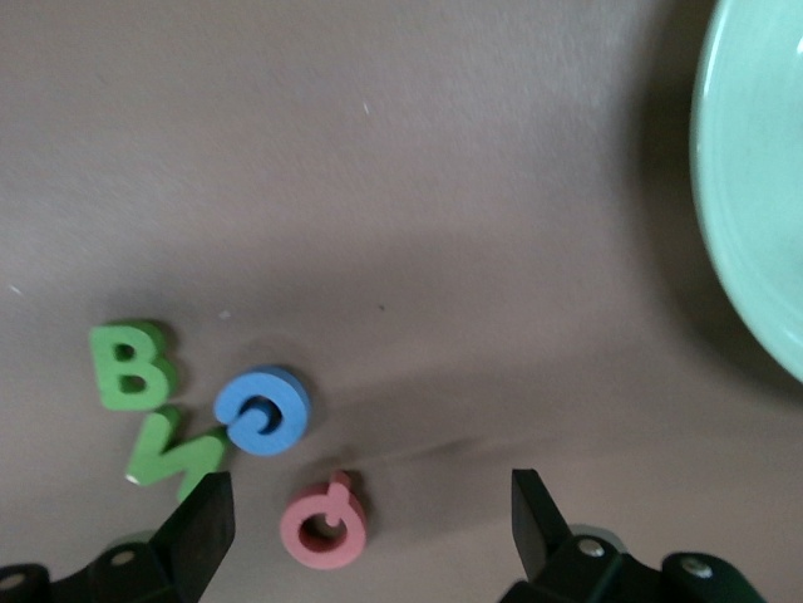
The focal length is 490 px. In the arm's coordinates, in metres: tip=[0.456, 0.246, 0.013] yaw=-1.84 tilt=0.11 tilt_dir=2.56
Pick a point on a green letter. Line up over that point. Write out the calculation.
Green letter: pixel (138, 380)
Going straight down, the gripper lands at: (376, 451)
Gap right in the picture ≈ -0.086 m
Gap up in the picture ≈ 0.030 m
Picture right, in the arm's axes = (cos(yaw), sin(yaw)) = (cos(-1.84), sin(-1.84)) = (-0.266, -0.964)
Picture up, in the arm's axes = (-sin(yaw), cos(yaw)) = (0.964, -0.266)
Move = gap right × picture right + gap up × picture up = -0.086 × (-0.266, -0.964) + 0.030 × (0.964, -0.266) = (0.052, 0.075) m
Target = tip + move = (0.456, 0.246) + (0.052, 0.075) = (0.508, 0.321) m
Length of the move = √(0.052² + 0.075²) = 0.091 m
Lined up before the move (within 0.02 m)? 0.091 ≥ 0.02, so no
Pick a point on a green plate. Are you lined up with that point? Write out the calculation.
Green plate: pixel (748, 93)
Going straight down, the gripper lands at: (376, 451)
Gap right in the picture ≈ 0.117 m
Gap up in the picture ≈ 0.122 m
Picture right, in the arm's axes = (cos(yaw), sin(yaw)) = (cos(-1.84), sin(-1.84)) = (-0.266, -0.964)
Picture up, in the arm's axes = (-sin(yaw), cos(yaw)) = (0.964, -0.266)
Move = gap right × picture right + gap up × picture up = 0.117 × (-0.266, -0.964) + 0.122 × (0.964, -0.266) = (0.086, -0.145) m
Target = tip + move = (0.456, 0.246) + (0.086, -0.145) = (0.542, 0.101) m
Length of the move = √(0.086² + (-0.145)²) = 0.169 m
Lined up (within 0.02 m)? 0.169 ≥ 0.02, so no
